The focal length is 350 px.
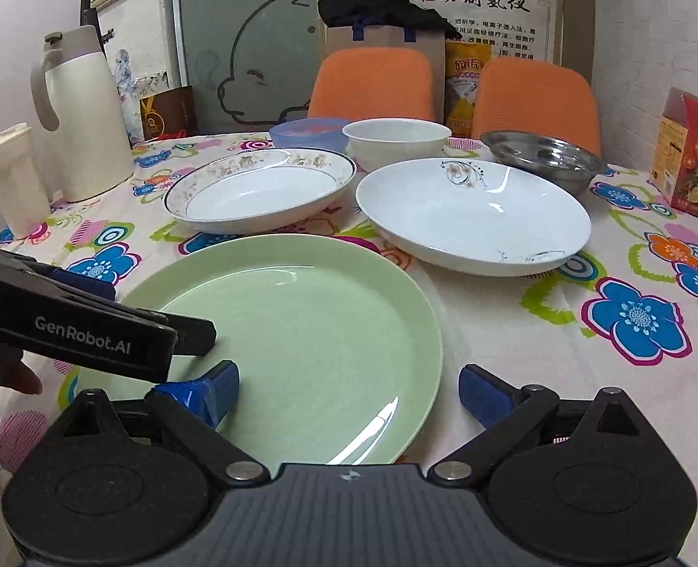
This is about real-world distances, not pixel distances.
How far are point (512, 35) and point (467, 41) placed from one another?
18.3 cm

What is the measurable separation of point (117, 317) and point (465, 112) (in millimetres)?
1257

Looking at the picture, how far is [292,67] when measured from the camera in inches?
52.53

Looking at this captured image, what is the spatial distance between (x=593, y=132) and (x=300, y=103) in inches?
46.88

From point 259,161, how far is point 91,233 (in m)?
0.20

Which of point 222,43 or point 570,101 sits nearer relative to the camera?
point 570,101

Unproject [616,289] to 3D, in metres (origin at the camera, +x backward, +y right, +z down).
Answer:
(-0.196, 0.185, 0.005)

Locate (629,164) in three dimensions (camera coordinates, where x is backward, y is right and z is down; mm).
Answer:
(-750, 810, -344)

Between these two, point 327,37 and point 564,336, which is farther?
point 327,37

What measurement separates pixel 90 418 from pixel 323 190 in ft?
0.91

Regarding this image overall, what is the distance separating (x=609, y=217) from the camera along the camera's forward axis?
281mm

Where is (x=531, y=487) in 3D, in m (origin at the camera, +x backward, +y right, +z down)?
(-0.047, 0.030, 0.034)

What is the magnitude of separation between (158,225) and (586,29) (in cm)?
148.9

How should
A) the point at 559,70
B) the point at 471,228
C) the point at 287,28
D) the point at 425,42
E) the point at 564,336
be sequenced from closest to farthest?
the point at 564,336
the point at 471,228
the point at 559,70
the point at 425,42
the point at 287,28

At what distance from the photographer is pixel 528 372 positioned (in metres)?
0.15

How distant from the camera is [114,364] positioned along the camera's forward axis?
0.10 m

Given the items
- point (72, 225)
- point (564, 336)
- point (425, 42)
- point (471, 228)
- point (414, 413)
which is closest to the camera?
point (414, 413)

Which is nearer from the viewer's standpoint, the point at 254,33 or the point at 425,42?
the point at 425,42

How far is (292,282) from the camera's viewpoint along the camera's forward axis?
8.58 inches

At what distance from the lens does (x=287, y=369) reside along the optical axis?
0.17 meters

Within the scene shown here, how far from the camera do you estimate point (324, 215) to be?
0.953 feet

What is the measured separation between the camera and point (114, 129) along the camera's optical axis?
389 millimetres

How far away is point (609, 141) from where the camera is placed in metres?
0.88
